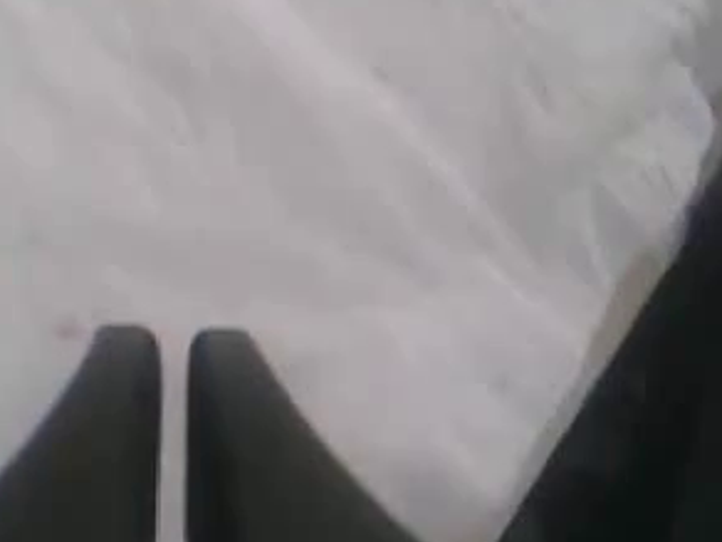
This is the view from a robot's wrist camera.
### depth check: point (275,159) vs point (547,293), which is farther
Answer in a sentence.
Seen from the camera, of point (275,159) and point (547,293) the further one is point (547,293).

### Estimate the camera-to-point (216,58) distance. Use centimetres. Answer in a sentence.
Relative to the camera, point (216,58) sits at a depth of 26.6 cm.

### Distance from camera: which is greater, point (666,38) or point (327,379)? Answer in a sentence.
Between point (666,38) and point (327,379), the more distant from the lens is point (666,38).

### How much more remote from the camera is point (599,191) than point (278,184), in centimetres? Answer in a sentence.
In this image, point (599,191) is behind point (278,184) by roughly 9.2 cm.

